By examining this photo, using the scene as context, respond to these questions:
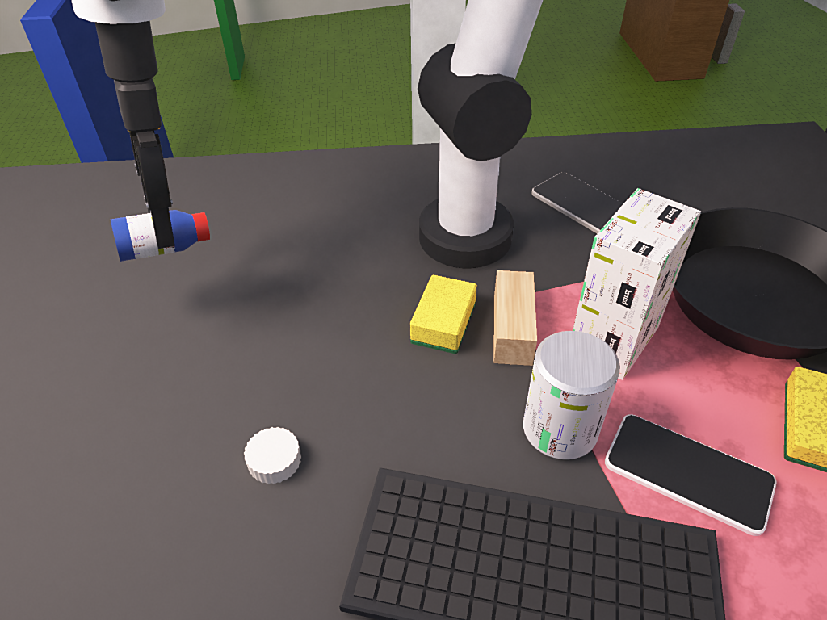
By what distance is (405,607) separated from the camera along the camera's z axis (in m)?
0.526

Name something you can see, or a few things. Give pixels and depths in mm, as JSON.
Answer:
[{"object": "phone", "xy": [577, 200], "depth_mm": 920}]

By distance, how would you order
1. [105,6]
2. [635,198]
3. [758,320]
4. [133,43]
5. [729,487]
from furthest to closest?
1. [758,320]
2. [635,198]
3. [729,487]
4. [133,43]
5. [105,6]

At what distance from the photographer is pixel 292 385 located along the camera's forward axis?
70.6 cm

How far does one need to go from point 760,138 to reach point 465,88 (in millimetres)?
620

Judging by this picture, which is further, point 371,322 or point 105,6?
point 371,322

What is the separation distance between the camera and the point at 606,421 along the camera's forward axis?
0.666 metres

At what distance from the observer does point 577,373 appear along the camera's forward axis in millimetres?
570

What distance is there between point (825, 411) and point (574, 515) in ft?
0.907

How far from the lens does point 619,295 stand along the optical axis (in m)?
0.636

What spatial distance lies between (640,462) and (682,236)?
216mm

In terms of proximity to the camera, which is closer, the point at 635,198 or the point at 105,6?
the point at 105,6

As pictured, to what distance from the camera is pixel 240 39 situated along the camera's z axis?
2.687 meters

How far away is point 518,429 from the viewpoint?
2.175 feet

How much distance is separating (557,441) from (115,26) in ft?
1.730

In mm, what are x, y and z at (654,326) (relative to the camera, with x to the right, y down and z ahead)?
(266, 18, 725)

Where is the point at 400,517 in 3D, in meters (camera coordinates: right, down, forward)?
(-0.012, 0.182, 0.577)

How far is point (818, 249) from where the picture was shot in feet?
2.655
